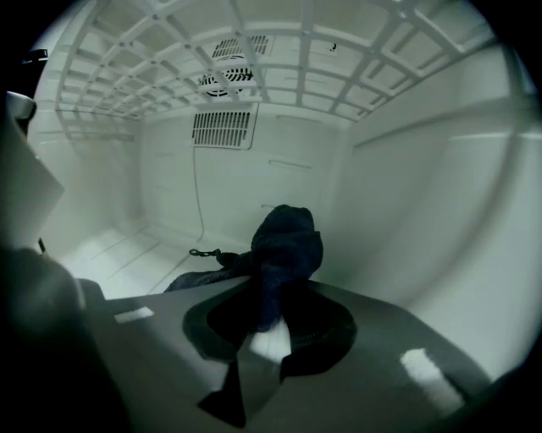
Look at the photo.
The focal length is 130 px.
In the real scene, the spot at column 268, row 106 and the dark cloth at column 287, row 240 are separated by 16.5 cm, point to point.
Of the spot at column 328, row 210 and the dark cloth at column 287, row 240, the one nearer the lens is the dark cloth at column 287, row 240.
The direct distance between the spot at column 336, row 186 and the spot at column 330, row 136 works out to 6.3 cm.
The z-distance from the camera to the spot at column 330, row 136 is 13.7 cm.
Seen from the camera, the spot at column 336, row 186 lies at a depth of 14.8 cm.
